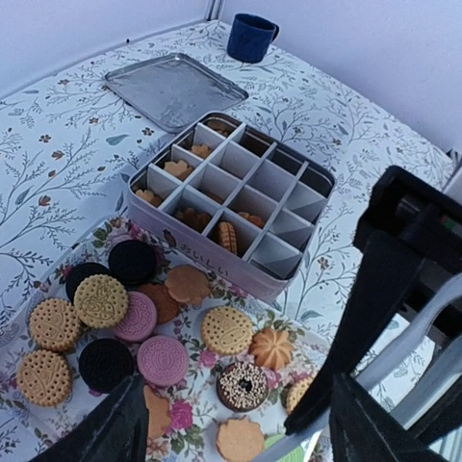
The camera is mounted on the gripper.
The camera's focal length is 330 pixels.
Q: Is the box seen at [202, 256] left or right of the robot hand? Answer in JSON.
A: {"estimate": "left"}
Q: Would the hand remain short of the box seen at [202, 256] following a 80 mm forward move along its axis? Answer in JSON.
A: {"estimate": true}
